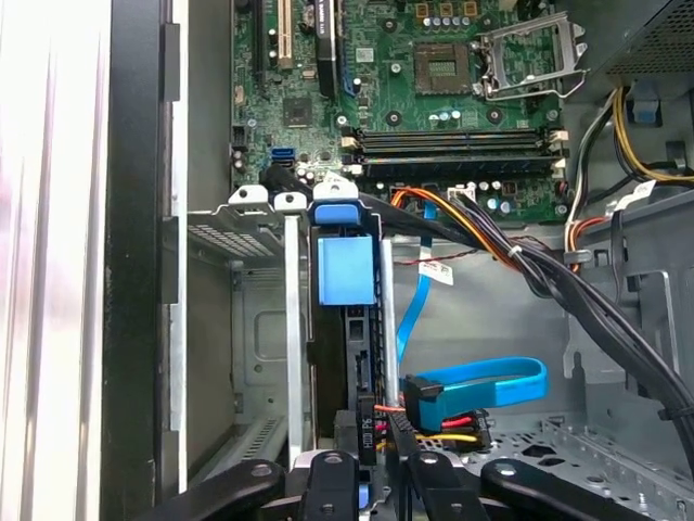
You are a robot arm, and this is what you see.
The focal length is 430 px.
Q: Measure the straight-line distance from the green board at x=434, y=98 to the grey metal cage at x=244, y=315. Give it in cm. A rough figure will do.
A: 22
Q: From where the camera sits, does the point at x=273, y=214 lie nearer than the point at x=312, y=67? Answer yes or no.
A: Yes
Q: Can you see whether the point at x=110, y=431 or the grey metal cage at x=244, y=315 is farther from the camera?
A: grey metal cage at x=244, y=315
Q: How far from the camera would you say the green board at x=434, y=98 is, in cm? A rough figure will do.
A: 32
